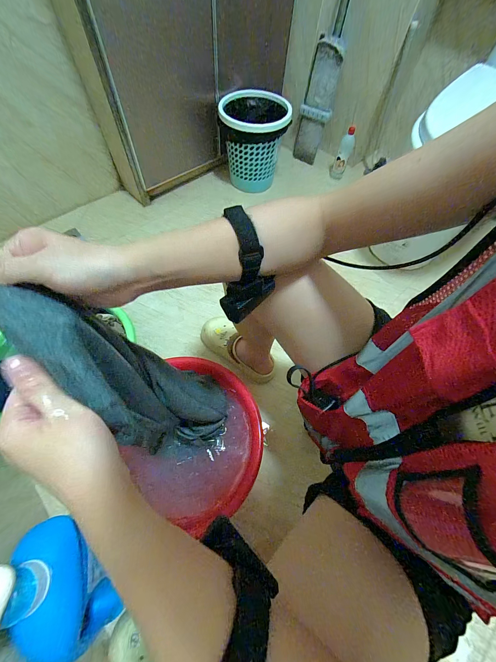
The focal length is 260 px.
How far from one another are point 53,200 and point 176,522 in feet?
3.68

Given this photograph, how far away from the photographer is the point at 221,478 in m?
0.55

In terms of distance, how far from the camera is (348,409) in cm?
33.8

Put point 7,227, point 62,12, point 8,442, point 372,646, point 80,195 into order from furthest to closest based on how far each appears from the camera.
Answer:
point 80,195
point 7,227
point 62,12
point 372,646
point 8,442

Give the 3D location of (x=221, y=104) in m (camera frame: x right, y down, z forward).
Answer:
(-0.092, -0.802, 0.911)

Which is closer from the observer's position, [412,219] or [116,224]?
[412,219]

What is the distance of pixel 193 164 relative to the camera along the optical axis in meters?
1.05

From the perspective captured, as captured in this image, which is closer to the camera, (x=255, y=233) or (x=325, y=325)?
(x=255, y=233)

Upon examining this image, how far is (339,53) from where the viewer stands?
92.8 cm

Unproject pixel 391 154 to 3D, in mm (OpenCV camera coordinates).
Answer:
(677, -829, 1212)

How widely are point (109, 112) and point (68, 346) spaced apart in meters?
1.00

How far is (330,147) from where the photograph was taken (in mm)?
1206

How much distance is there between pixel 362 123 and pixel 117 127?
0.91m

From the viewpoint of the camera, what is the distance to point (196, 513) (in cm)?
49.7

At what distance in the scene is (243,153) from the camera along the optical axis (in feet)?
3.15

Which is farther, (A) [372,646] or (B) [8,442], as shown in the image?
(A) [372,646]

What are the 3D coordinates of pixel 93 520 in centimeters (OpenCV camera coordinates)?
(-9.5, 11.6, 15.8)

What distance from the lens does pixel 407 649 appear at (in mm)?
247

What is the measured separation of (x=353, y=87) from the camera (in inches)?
41.27

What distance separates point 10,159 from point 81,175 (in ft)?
0.66

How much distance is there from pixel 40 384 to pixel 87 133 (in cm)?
107.9

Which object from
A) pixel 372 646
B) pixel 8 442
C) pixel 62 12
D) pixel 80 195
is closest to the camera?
pixel 8 442

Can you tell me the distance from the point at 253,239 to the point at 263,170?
94.2cm
